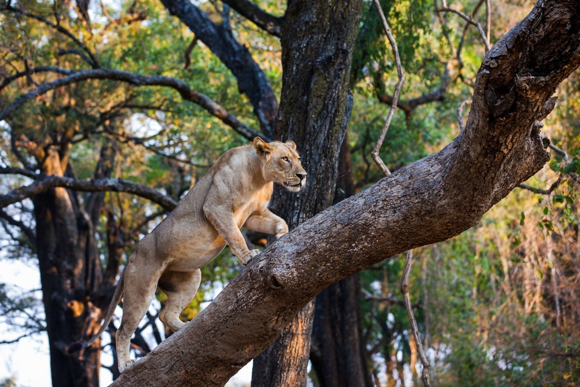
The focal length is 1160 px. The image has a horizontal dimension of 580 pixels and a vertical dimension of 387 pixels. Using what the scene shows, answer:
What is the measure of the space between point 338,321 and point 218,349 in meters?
10.2

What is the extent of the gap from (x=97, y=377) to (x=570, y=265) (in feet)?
31.2

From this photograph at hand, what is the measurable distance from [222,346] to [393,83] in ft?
71.7

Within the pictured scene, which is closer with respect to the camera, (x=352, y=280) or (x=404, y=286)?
(x=404, y=286)

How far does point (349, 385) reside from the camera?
1722 centimetres

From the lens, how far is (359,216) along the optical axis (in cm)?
623

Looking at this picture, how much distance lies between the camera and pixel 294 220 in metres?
10.7

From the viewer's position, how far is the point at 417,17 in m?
17.5

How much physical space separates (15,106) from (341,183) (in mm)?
5739

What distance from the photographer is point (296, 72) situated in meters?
11.6

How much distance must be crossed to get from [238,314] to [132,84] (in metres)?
10.1

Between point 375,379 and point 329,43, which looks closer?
point 329,43

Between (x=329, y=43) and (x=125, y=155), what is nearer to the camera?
(x=329, y=43)

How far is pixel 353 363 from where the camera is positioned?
56.4 feet

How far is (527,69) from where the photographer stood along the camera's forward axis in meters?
4.79

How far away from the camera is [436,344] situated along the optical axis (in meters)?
24.7

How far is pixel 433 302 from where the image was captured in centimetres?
2517

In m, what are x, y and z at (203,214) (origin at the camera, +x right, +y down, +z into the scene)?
(-0.65, 0.16, 8.66)

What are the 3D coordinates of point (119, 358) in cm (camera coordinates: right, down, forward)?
(-131, 126, 885)

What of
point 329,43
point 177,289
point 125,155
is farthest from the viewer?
point 125,155

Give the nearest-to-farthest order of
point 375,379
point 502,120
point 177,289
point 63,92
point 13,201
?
point 502,120
point 177,289
point 13,201
point 63,92
point 375,379

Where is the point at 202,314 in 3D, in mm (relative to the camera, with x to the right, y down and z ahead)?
(-563, 777, 7434)

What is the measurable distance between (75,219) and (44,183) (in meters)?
7.15
